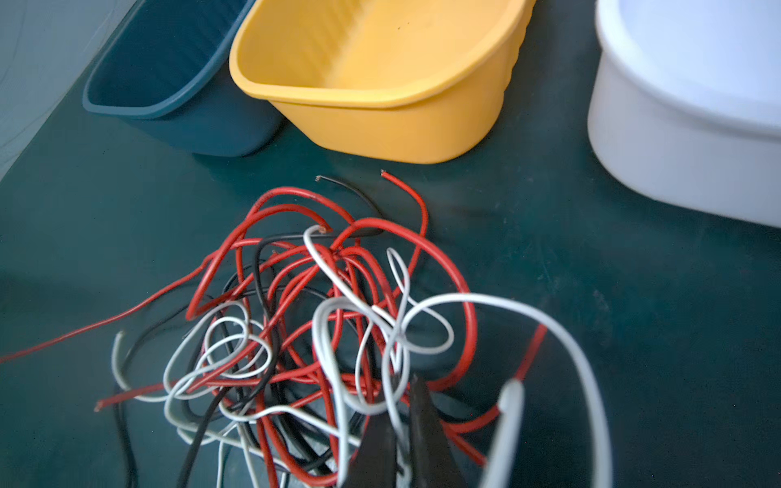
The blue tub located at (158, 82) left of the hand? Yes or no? yes
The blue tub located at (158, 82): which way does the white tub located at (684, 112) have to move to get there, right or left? left
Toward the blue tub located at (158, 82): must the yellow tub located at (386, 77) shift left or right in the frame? left
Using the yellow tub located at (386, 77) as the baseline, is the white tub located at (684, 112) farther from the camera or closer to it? closer
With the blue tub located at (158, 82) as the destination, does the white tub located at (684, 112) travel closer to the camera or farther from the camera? farther
